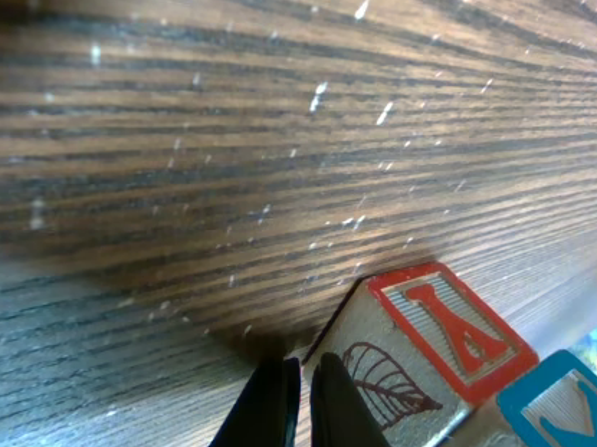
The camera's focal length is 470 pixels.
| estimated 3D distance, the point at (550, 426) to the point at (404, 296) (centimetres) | 3.2 |
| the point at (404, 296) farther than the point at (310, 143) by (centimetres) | 3.7 |
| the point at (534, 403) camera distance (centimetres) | 7.8 |
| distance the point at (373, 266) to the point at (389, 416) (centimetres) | 2.8 |
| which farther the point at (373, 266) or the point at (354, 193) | point at (373, 266) |
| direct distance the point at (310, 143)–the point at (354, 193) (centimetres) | 1.6 |
